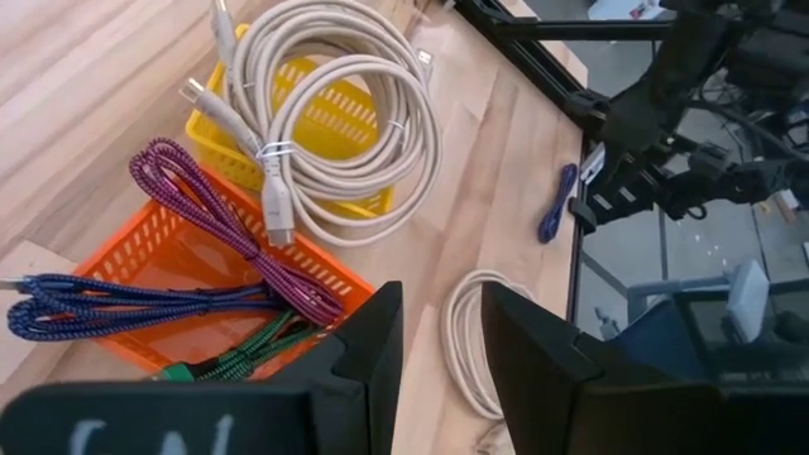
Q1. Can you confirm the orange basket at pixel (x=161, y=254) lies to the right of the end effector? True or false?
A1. false

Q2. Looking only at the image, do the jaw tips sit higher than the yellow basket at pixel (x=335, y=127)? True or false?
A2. false

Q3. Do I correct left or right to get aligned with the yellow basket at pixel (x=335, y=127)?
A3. left

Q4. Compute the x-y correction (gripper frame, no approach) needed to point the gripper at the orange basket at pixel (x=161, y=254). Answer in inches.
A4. left by 7.0 inches; down by 2.1 inches

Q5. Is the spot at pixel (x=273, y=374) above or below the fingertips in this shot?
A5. below

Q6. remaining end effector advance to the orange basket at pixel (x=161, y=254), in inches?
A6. approx. 6.1 inches

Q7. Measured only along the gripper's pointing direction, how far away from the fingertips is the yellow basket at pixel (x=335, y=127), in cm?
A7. approx. 29.2 centimetres

